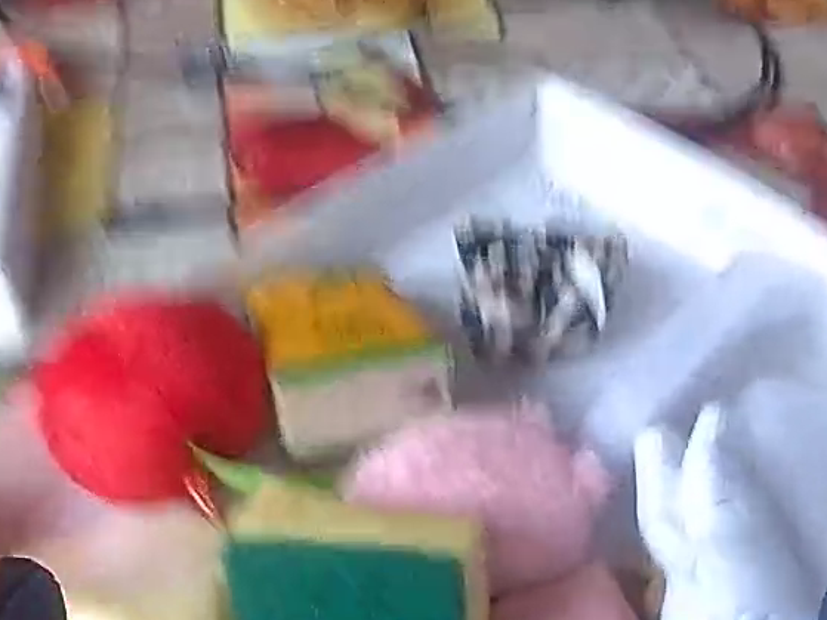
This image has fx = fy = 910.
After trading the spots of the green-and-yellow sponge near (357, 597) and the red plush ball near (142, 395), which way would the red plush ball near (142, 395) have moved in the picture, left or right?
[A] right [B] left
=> [A] right
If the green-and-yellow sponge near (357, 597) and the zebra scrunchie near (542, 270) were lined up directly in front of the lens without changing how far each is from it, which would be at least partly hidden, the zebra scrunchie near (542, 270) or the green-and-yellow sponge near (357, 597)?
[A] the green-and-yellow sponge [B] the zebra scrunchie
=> [B] the zebra scrunchie
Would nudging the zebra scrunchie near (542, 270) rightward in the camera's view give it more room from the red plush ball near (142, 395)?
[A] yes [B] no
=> [A] yes
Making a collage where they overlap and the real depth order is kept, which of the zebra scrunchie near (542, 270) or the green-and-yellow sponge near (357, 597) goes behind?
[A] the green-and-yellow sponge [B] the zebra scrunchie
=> [B] the zebra scrunchie
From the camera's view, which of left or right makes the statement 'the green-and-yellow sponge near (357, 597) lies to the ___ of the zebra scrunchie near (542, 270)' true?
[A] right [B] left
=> [B] left
